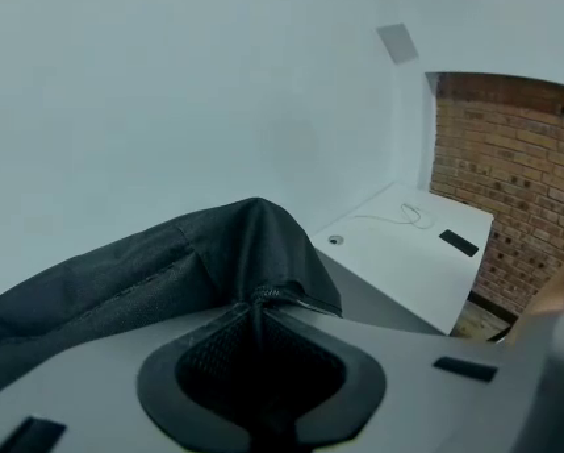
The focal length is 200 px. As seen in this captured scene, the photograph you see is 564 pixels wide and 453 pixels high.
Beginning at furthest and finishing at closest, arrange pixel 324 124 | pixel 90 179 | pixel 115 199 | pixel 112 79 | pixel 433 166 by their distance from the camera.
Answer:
pixel 433 166 > pixel 324 124 > pixel 115 199 > pixel 90 179 > pixel 112 79

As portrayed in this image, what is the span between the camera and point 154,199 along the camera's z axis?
44.2 centimetres

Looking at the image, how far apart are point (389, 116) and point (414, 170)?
0.350m

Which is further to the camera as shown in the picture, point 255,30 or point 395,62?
point 395,62

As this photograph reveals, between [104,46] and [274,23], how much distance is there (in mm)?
474

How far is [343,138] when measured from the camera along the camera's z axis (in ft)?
2.535

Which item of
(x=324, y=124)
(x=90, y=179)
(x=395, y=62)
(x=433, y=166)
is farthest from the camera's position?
(x=433, y=166)

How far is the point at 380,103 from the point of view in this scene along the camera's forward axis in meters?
0.843

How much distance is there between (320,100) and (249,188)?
41.1 centimetres

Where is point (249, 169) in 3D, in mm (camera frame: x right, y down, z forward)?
(-97, -173, 576)

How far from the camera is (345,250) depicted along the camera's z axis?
2.543 feet

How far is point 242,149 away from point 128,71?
14.06 inches

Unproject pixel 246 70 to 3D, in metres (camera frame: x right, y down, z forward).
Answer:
(-0.086, -0.428, 0.447)

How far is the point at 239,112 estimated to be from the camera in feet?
1.601

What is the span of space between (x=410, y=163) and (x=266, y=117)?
950 mm

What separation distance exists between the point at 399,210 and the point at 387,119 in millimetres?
471

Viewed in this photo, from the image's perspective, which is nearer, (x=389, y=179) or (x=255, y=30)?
(x=255, y=30)

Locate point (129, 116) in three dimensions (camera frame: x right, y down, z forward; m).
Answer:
(-0.339, -0.246, 0.328)

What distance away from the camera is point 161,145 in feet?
1.317

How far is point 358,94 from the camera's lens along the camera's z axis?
73.4 cm

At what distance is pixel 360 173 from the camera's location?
3.034 feet

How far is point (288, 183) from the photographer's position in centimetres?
68.8
